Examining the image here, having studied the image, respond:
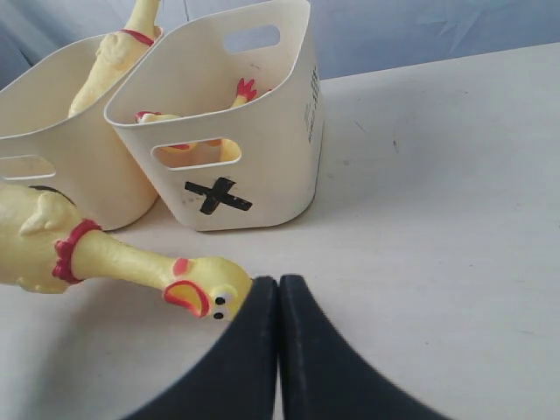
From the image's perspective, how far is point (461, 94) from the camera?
0.52m

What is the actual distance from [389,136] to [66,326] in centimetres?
38.4

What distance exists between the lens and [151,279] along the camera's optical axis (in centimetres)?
31.0

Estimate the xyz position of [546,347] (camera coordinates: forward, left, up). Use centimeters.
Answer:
(27.7, -17.1, -10.0)

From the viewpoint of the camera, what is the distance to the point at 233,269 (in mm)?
301

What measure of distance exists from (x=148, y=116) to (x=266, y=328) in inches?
13.01

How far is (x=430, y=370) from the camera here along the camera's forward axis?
286mm

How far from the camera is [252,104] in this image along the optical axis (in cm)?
32.6

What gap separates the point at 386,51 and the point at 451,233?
446 millimetres

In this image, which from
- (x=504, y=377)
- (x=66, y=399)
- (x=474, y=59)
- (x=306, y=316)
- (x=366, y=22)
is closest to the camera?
(x=306, y=316)

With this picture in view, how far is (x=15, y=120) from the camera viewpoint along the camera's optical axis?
1.713 feet

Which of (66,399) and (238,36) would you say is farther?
(238,36)

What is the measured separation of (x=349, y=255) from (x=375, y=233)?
0.03 metres

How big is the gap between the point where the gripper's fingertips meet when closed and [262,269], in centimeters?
27.2

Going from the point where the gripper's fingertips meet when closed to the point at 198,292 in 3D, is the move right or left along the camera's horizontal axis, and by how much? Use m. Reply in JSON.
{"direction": "left", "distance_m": 0.053}

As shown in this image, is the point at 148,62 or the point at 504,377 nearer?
the point at 504,377

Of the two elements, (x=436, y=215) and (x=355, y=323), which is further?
(x=436, y=215)

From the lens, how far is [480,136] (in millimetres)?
450

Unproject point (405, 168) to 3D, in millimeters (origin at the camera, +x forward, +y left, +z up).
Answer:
(443, -130, 24)

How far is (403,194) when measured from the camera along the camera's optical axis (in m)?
0.42

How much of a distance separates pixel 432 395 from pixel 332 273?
0.395 feet

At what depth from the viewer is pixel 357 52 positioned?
733mm

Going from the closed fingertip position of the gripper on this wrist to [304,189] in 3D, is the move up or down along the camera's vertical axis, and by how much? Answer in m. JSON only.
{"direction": "up", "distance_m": 0.034}

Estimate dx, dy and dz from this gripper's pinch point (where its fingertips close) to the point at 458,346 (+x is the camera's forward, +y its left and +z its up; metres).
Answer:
(0.172, -0.121, -0.072)

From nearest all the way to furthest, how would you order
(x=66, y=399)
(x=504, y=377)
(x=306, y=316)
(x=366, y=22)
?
(x=306, y=316) < (x=504, y=377) < (x=66, y=399) < (x=366, y=22)

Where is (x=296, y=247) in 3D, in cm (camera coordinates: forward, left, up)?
(40.0, -1.6, -5.2)

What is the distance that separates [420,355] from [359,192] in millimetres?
179
